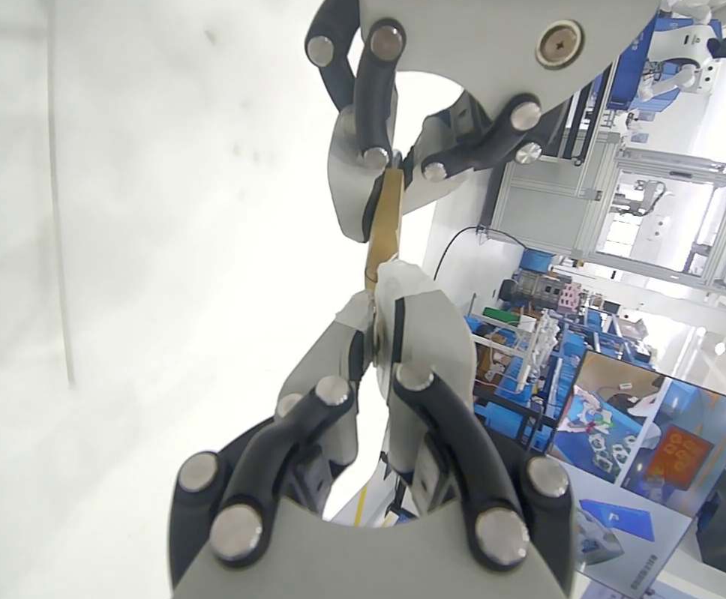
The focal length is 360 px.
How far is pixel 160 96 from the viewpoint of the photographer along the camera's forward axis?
0.185m

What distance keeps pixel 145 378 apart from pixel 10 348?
0.266ft

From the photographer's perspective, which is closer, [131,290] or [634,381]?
[131,290]

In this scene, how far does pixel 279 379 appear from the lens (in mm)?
357

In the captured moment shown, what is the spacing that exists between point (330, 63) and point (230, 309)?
0.687ft

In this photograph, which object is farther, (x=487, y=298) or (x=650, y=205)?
(x=487, y=298)

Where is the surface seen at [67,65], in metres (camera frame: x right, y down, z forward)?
(-0.135, -0.107, 0.148)

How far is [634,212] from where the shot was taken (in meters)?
2.743

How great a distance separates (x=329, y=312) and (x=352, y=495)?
1.362ft

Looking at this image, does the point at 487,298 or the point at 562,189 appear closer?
the point at 562,189

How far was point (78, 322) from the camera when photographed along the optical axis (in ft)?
0.620

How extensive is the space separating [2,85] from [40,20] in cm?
3.3

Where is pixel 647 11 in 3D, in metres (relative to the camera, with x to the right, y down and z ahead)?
(0.069, -0.070, 0.080)

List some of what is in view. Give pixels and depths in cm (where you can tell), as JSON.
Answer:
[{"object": "padlock", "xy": [388, 214], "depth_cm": 13.3}, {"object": "silver key", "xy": [381, 347]}]

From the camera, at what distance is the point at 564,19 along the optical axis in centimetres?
8.4

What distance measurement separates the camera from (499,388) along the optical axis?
3007 mm

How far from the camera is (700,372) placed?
525.6 cm

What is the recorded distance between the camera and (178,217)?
21.7 cm
